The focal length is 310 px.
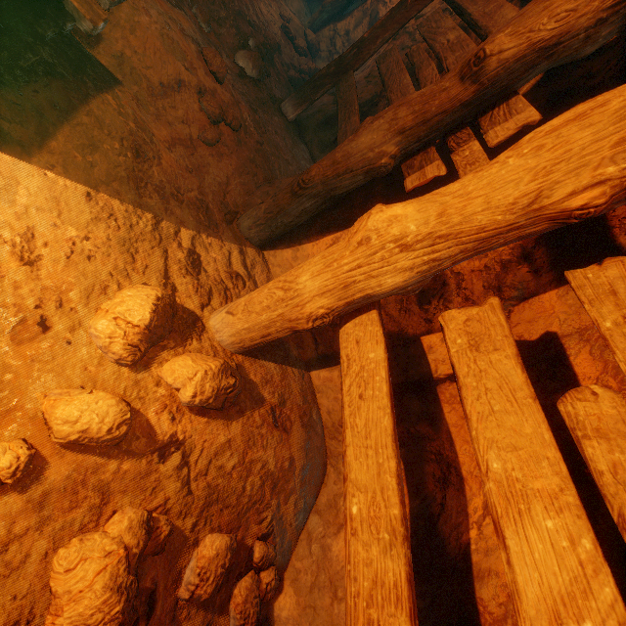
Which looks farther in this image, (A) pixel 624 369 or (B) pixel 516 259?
(B) pixel 516 259

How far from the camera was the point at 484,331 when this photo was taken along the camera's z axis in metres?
1.27

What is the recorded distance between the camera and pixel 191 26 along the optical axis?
296 centimetres

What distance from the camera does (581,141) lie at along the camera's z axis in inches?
41.6

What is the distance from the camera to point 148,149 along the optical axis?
2059 millimetres

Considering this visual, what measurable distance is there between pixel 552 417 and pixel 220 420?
1698 mm

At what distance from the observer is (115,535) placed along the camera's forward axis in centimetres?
121

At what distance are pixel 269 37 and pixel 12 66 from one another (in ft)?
13.5

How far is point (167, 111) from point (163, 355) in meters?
2.00

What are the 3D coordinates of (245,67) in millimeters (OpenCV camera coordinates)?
(-828, -2995, 3811)

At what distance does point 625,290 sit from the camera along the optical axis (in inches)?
41.5

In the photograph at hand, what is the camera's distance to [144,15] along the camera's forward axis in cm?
238

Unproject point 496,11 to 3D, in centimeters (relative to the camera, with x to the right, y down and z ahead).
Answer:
(142, -234, 243)

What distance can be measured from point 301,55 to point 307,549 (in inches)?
279

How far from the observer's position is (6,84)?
1.44 meters

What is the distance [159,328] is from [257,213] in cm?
137

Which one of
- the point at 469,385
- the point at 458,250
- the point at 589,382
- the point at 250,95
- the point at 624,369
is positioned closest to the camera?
the point at 624,369

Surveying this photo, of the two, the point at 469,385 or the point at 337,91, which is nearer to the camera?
the point at 469,385

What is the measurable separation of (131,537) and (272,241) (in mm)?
2236

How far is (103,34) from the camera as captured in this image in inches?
85.0

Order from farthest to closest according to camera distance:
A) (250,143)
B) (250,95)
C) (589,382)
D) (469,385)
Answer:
(250,95) → (250,143) → (589,382) → (469,385)

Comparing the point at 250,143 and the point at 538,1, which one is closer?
the point at 538,1

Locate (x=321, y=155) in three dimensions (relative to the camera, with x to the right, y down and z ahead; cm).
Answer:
(12, -227, 450)
